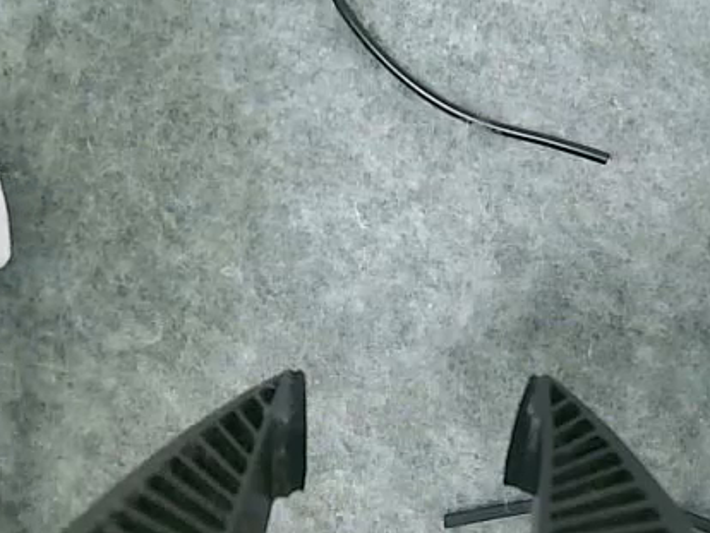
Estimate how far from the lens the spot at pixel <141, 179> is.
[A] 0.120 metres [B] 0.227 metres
[B] 0.227 metres

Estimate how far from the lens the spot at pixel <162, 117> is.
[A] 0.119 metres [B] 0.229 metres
[B] 0.229 metres

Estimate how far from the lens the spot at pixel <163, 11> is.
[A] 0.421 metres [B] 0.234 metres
[B] 0.234 metres

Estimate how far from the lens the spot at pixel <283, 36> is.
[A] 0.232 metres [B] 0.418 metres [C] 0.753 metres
[A] 0.232 metres

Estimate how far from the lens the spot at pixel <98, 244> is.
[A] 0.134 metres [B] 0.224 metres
[B] 0.224 metres

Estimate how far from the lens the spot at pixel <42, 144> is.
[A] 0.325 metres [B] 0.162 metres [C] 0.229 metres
[C] 0.229 metres

